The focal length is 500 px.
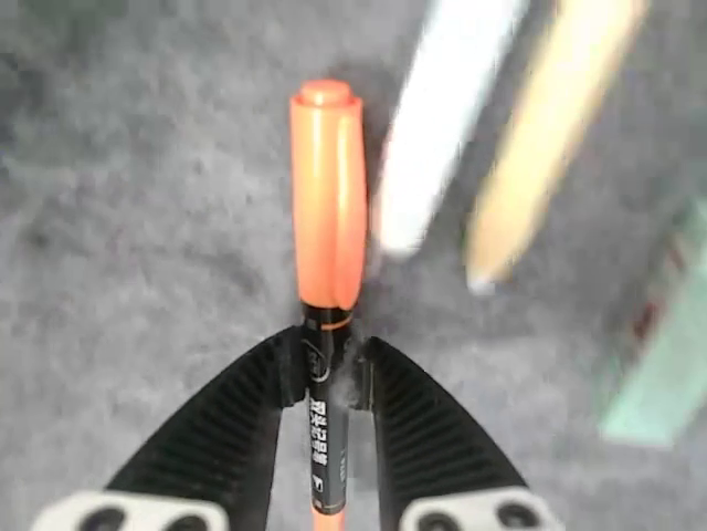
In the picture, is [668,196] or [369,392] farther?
[369,392]

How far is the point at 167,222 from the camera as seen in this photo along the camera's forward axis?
10.7 centimetres

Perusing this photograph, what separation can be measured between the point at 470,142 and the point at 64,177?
0.082 meters

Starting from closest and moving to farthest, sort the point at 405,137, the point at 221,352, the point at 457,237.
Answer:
1. the point at 405,137
2. the point at 457,237
3. the point at 221,352

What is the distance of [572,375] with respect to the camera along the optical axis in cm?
12.7

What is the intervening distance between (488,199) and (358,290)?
0.112 feet

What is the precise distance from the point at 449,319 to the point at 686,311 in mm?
49

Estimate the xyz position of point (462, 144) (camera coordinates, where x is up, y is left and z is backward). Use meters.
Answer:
(0.022, -0.018, -0.090)

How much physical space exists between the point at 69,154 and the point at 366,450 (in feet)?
0.352

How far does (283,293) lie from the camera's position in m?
0.116

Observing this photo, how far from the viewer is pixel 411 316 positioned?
4.66 inches

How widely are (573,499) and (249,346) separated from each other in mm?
114

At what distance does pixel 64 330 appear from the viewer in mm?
127

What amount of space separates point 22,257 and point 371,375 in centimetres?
8.5

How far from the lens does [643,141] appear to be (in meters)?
0.092

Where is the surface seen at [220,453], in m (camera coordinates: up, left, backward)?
(-0.033, 0.025, -0.089)

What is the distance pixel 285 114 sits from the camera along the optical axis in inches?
3.63

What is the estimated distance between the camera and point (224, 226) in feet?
0.351

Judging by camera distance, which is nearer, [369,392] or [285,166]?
[285,166]

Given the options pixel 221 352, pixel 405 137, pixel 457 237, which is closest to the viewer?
pixel 405 137

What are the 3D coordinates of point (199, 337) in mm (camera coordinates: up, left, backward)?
(-18, 41, -126)

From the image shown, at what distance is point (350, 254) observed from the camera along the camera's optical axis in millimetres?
98
